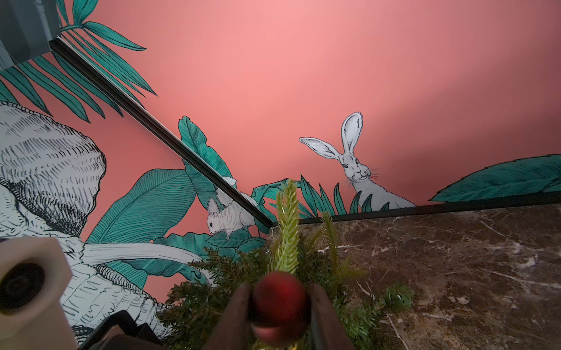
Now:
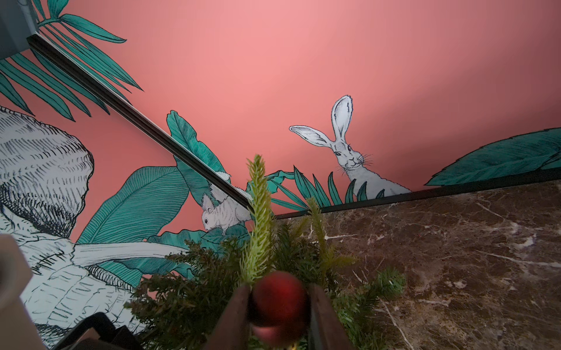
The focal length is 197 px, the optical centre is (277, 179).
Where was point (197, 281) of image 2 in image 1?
[221, 289]
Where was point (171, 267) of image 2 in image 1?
[176, 268]
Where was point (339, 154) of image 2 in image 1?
[347, 166]
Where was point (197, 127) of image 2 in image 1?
[207, 132]
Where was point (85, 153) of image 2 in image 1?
[98, 154]
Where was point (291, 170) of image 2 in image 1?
[298, 178]
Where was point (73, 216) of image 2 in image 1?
[84, 215]
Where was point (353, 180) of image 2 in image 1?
[359, 192]
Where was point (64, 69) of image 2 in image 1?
[82, 72]
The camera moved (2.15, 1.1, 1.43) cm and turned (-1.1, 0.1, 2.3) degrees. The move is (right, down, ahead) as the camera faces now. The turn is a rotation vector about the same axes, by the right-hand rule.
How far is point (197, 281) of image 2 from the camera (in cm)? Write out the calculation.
Same point in image 1: (221, 289)
Lens distortion: small, but non-square pixels can throw off triangulation
Depth ≈ 18.8 cm
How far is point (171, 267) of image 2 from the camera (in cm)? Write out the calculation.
Same point in image 1: (176, 268)
Lens distortion: small, but non-square pixels can throw off triangulation
Depth ≈ 67.8 cm
